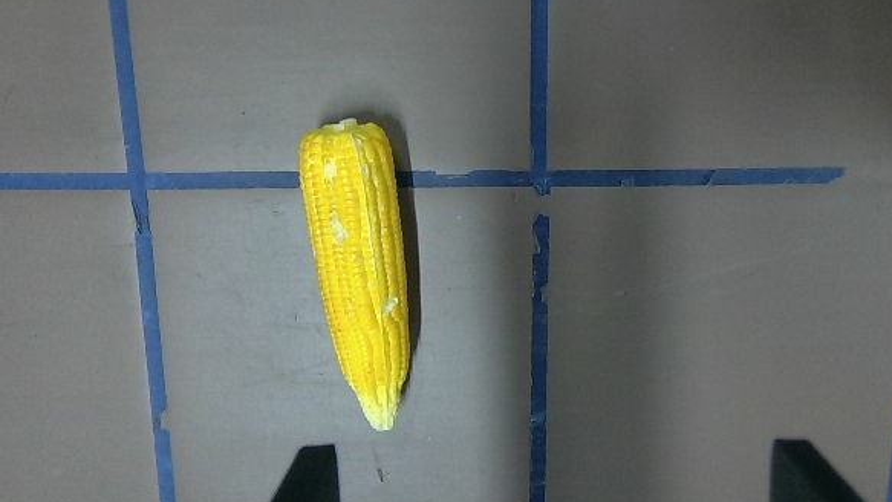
**Question:** Is the corn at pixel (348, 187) on the left or right of the gripper as seen in the photo?
**Answer:** The corn is positioned to the gripper's left.

**Question:** Ignoring left-right and up-down, how far ahead of the fingers along the gripper's pointing direction is the corn?
**Answer:** The remaining forward travel before the fingers are even with the corn is 9 inches.

